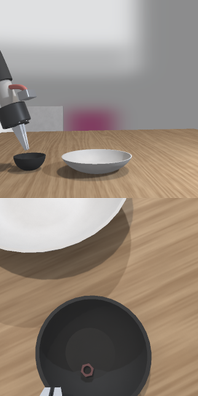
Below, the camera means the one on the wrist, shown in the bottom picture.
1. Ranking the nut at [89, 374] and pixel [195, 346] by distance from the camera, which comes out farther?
Pixel [195, 346] is the farther one.
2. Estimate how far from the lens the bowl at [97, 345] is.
Maybe 17.7 centimeters.
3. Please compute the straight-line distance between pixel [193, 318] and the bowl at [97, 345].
Roughly 9.4 centimeters.
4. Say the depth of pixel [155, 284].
The depth is 20.6 centimeters.
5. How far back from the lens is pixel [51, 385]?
Depth: 13.7 centimeters.
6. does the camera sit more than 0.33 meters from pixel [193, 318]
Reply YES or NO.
NO.
